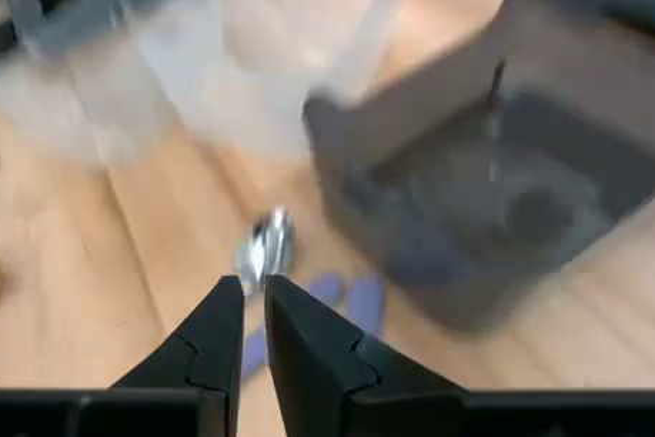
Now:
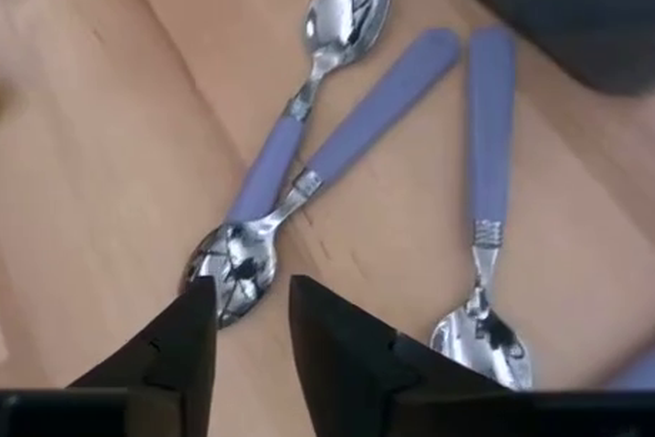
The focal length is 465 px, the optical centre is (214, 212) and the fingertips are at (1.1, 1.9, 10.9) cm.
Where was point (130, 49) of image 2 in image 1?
[106, 259]
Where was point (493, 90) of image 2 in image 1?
[366, 313]
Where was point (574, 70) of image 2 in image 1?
[429, 312]
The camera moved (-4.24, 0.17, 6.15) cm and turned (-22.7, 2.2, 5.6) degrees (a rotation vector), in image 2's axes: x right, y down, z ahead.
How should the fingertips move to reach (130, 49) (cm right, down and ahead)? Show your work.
Match in image 1: (106, 259)
Lens distortion: small
Without the rotation = (106, 259) rotated by (22.7, -2.2, -5.6) degrees = (79, 82)
Parallax in x = 79 - 130 = -51 px
Pixels from centre = 79 - 214 = -135 px
Depth = (focal length * move right - pixels from centre * move ahead) / parallax = (465 * (-4.24) - (-135) * 6.15) / (-51) = (-1971.6 - (-830.25)) / (-51) = -1141.35 / (-51) = 22.4 cm
Right of the camera = (x - centre x) * depth / focal length = (130 - 214) * 22.4 / 465 = -4.0 cm
Down from the camera = (y - centre y) * depth / focal length = (49 - 212) * 22.4 / 465 = -7.9 cm
From the fingertips = (right, down, depth) - fingertips = (-4.0, -7.9, 22.4) - (1.1, 1.9, 10.9) = (-5.1, -9.8, 11.5) cm
If I closed now, would that point be between the fingertips? no
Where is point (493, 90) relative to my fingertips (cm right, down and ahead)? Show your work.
Match in image 1: (366, 313)
Lens distortion: small
Without the rotation = (366, 313) rotated by (22.7, -2.2, -5.6) degrees = (346, 112)
Parallax in x = 346 - 493 = -147 px
Pixels from centre = 346 - 214 = 132 px
Depth = (focal length * move right - pixels from centre * move ahead) / parallax = (465 * (-4.24) - 132 * 6.15) / (-147) = (-1971.6 - 811.8) / (-147) = -2783.4 / (-147) = 18.9 cm
Right of the camera: about 11.5 cm
Down from the camera: about -5.0 cm
From the fingertips = (right, down, depth) - fingertips = (11.5, -5.0, 18.9) - (1.1, 1.9, 10.9) = (10.4, -6.9, 8.0) cm
If I closed now, would that point be between the fingertips? no
